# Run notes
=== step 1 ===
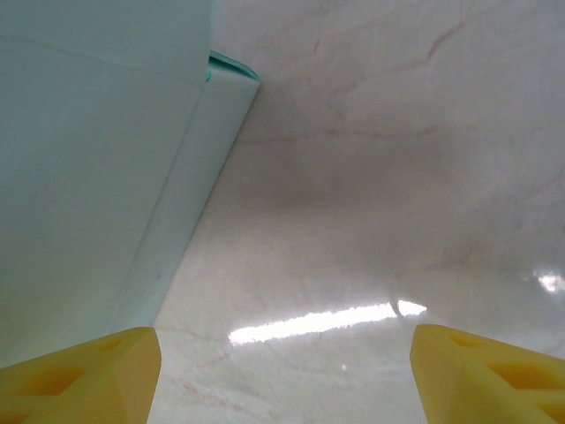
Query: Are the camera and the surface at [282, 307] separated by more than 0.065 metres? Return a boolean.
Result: True
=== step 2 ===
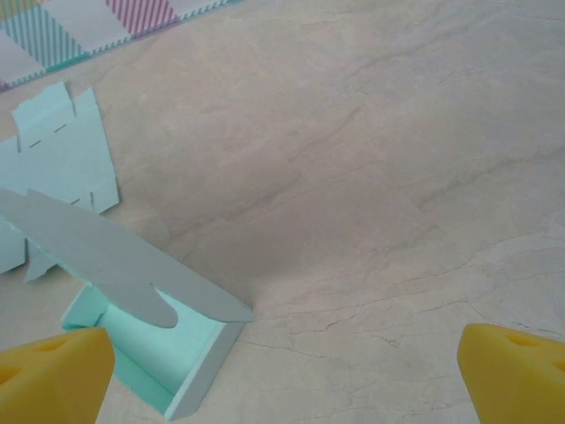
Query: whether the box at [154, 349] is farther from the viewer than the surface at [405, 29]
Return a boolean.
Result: False
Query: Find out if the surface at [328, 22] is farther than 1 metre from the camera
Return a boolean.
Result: False
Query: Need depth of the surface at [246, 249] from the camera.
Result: Approx. 0.342 metres
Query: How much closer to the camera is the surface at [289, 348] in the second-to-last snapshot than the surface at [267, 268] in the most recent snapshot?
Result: 0.190 metres
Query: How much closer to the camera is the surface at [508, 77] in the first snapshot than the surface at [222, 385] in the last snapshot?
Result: 0.202 metres
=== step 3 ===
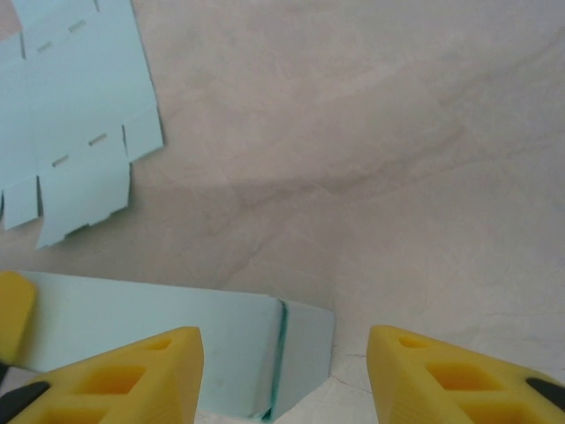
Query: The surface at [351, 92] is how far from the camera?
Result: Approx. 0.245 metres
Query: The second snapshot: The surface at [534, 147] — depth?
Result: Approx. 0.298 metres
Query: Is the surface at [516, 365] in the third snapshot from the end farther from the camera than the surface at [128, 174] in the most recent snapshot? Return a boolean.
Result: False
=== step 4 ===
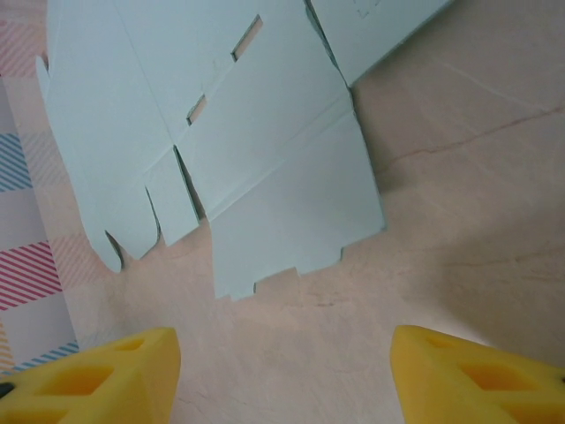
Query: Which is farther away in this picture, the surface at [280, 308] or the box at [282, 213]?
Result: The surface at [280, 308]
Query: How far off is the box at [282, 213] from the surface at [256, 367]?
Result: Approx. 0.096 metres
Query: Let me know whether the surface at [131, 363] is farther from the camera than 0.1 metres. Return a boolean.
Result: False
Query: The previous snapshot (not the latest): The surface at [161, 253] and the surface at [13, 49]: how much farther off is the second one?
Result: Approx. 0.120 metres
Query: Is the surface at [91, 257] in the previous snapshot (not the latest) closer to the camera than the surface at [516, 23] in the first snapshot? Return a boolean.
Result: False
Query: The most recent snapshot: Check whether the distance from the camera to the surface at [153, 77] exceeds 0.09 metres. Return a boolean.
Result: True
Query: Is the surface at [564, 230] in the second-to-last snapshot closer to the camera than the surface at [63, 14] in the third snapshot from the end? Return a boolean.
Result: True
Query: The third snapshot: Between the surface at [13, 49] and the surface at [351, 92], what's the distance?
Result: Approx. 0.389 metres
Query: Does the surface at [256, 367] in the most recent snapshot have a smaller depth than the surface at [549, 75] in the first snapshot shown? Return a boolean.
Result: False
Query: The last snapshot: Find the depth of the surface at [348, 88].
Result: Approx. 0.104 metres
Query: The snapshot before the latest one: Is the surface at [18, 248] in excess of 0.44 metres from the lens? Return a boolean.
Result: False
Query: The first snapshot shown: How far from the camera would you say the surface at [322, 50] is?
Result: Approx. 0.111 metres
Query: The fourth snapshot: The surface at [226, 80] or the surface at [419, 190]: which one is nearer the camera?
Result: The surface at [419, 190]
